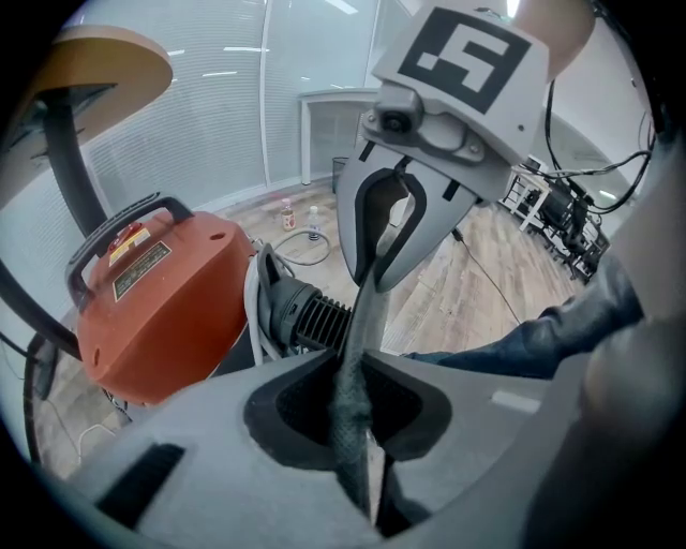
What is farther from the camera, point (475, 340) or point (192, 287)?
point (475, 340)

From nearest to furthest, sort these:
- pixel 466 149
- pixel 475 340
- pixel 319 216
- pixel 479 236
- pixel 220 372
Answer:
pixel 466 149 → pixel 220 372 → pixel 475 340 → pixel 319 216 → pixel 479 236

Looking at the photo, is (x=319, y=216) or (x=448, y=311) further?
(x=319, y=216)

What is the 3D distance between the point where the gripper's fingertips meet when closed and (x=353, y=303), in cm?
49.1

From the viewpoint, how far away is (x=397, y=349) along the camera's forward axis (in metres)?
0.492

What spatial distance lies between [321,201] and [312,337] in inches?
46.69

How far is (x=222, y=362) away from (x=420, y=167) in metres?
0.198

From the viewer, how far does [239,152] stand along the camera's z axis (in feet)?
2.754

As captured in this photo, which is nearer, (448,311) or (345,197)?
(345,197)

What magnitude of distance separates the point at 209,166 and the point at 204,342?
1234 mm

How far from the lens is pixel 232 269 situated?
0.341 feet

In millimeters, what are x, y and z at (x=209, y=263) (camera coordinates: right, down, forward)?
(-85, -4, 86)

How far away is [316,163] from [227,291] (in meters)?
1.656

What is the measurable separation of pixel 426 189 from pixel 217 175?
4.233 ft

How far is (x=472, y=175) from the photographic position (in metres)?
0.074

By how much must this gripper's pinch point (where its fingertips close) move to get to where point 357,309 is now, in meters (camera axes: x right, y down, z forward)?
(0.002, -0.026, -0.001)

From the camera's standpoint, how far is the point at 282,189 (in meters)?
1.247

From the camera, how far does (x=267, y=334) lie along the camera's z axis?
0.384ft

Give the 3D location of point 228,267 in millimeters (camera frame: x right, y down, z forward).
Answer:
(-81, -2, 101)

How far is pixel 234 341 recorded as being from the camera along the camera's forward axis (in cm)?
10.6

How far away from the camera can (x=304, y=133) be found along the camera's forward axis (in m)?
1.052

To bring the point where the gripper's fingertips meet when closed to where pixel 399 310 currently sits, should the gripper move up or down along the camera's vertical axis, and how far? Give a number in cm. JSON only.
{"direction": "down", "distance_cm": 10.2}

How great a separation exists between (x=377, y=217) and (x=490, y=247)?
4.929ft

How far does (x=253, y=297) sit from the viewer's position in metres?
0.111

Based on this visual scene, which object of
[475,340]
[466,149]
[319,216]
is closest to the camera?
[466,149]

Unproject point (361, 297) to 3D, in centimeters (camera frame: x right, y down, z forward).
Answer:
(1.3, 2.0, 11.5)

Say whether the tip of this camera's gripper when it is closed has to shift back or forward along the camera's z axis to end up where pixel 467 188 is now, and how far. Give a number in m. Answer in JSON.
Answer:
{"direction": "back", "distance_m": 0.031}
